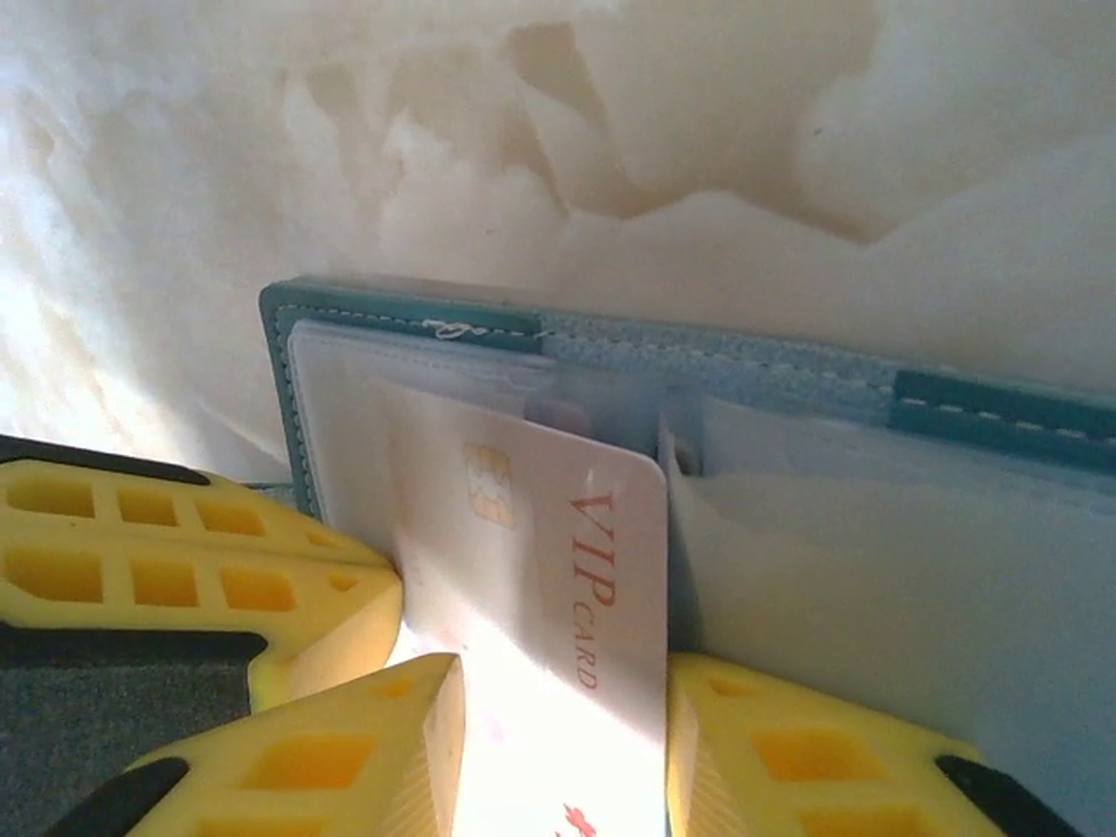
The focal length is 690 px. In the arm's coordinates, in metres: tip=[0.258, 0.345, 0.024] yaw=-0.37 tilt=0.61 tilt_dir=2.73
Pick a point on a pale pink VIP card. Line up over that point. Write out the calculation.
Pale pink VIP card: at (532, 527)
Going straight down, the gripper lands at: (567, 679)
Error right in the image ~ -0.007 m
Error up in the image ~ 0.022 m
Image right, in the arm's axes = (cos(yaw), sin(yaw)) = (cos(-0.37), sin(-0.37)) = (0.932, -0.362)
Image up, in the arm's axes = (-sin(yaw), cos(yaw)) = (0.362, 0.932)
Move = error right * image right + error up * image up = -0.007 * (0.932, -0.362) + 0.022 * (0.362, 0.932) = (0.001, 0.023) m
Goal = tip + move = (0.258, 0.345) + (0.001, 0.023) = (0.259, 0.368) m
Length of the move = sqrt(0.001**2 + 0.023**2) = 0.023 m
Already lined up (within 0.02 m)? 0.023 >= 0.02, so no
